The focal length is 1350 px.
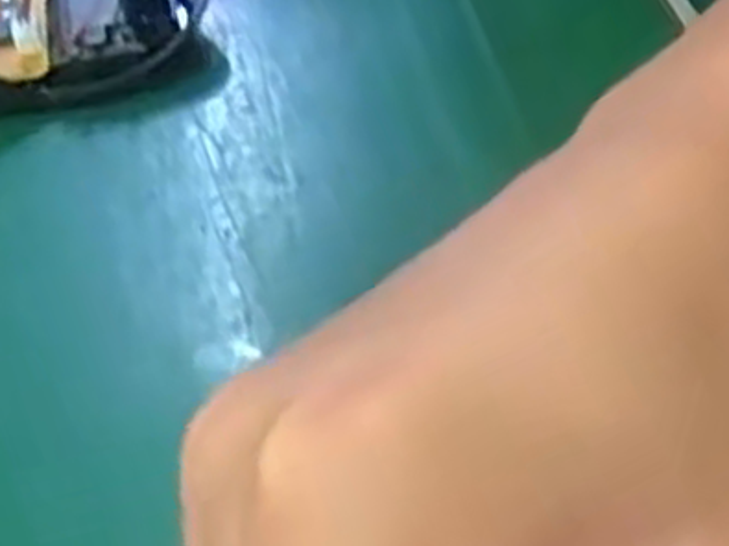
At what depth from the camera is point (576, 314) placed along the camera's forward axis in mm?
144

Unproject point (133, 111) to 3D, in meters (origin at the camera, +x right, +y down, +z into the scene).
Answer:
(-0.058, -0.041, 0.348)

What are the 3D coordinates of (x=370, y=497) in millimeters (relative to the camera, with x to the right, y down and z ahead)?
(1, 22, 132)

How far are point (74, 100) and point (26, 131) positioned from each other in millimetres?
14

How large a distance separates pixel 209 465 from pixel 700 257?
0.060m

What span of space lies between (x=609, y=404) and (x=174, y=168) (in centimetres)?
20.5

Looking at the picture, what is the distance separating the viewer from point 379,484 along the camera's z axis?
133 millimetres

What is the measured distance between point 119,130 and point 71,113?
0.012 m

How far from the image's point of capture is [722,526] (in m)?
0.143

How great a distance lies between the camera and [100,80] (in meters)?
0.345

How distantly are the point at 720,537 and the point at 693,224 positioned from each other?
1.40 inches

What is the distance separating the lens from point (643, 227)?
0.495 ft

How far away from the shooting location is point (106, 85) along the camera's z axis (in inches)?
13.64

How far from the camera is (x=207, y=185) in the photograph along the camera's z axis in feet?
1.037

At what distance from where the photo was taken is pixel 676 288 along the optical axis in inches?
5.76

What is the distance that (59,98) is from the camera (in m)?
0.346

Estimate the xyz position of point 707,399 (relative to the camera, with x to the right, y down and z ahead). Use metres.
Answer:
(0.036, 0.013, 0.140)
